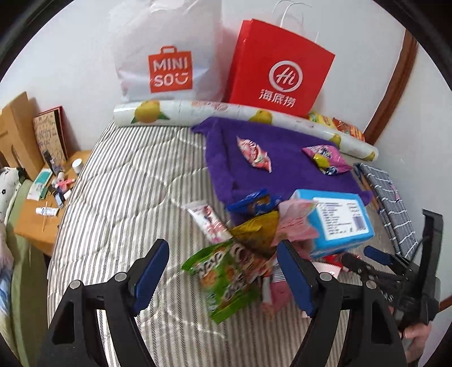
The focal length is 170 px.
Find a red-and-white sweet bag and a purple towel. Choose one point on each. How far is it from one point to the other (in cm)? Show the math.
Red-and-white sweet bag: at (254, 154), depth ≈ 30.8 cm
Purple towel: at (285, 175), depth ≈ 32.1 cm
Offset across the image ≈ 7.4 cm
Depth offset = 32.1 - 30.8 = 1.3 cm
Total distance = √(offset across the image² + depth offset²) = √(7.4² + 1.3²) = 7.5 cm
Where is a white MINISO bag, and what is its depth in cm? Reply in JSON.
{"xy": [169, 56], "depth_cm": 24.1}
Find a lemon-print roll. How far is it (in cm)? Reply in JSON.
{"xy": [175, 111], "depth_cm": 31.5}
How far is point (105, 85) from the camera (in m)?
0.349
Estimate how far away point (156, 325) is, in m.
0.140
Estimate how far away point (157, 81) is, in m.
0.280
